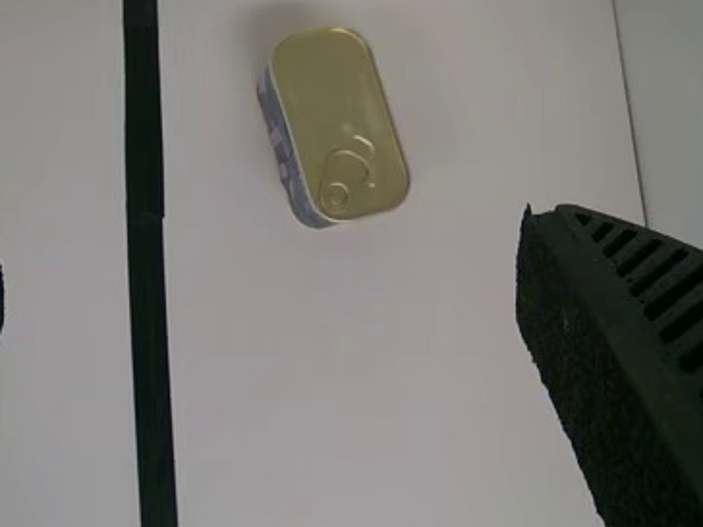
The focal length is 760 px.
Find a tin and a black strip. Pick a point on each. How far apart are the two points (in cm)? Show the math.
Tin: pixel (319, 89), depth ≈ 38.6 cm
Black strip: pixel (143, 103), depth ≈ 40.8 cm
Gap in the image plane ≈ 9.4 cm
Depth gap = 40.8 - 38.6 = 2.2 cm
Distance = √(gap in the image plane² + depth gap²) = √(9.4² + 2.2²) = 9.7 cm
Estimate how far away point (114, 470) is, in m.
0.366
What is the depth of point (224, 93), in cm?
42.2
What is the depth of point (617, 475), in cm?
8.1
